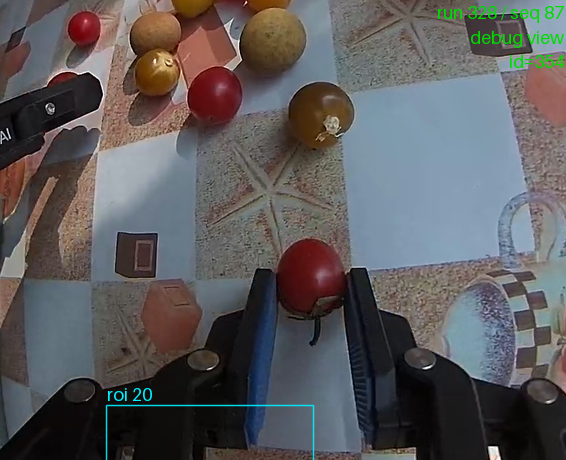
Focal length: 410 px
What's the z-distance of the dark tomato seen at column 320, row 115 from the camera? approx. 129 millimetres
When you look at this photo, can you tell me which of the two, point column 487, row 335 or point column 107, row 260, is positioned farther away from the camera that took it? point column 107, row 260
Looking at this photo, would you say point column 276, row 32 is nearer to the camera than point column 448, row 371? no
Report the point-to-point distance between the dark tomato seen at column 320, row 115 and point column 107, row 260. approx. 120 millimetres
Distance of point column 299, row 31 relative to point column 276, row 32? approx. 11 millimetres
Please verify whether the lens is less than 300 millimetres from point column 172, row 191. yes
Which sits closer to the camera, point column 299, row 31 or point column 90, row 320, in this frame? point column 299, row 31
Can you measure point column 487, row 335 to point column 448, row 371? approx. 56 millimetres
